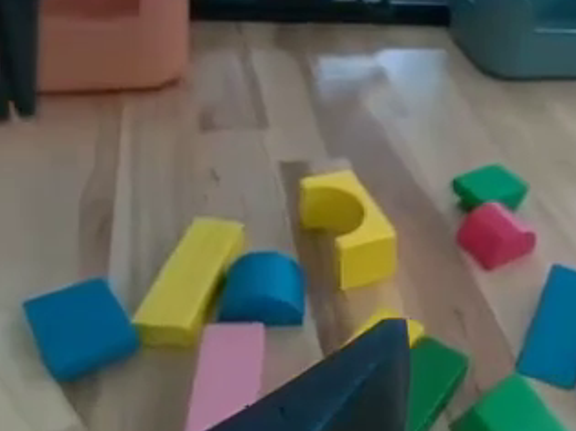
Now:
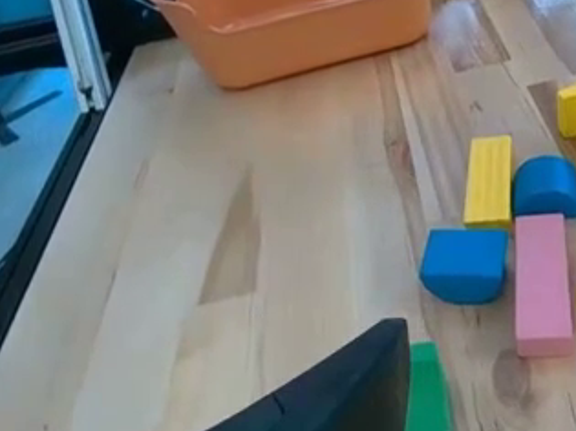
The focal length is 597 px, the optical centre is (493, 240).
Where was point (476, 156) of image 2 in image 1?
[189, 240]
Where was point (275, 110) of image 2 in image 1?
out of view
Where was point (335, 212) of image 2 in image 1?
out of view
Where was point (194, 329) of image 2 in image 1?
out of view
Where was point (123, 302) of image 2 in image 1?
out of view
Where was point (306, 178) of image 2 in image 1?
out of view
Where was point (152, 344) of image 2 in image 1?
out of view
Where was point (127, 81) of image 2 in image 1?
out of view
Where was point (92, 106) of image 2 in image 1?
out of view
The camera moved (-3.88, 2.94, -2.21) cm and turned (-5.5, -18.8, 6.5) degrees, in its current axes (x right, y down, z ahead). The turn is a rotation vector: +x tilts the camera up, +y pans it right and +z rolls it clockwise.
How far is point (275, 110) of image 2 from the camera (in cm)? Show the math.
Match in image 1: out of view, so can't triangulate
Estimated depth ≈ 43.3 cm
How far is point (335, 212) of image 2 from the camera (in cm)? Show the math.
Match in image 1: out of view, so can't triangulate
Estimated depth ≈ 34.5 cm
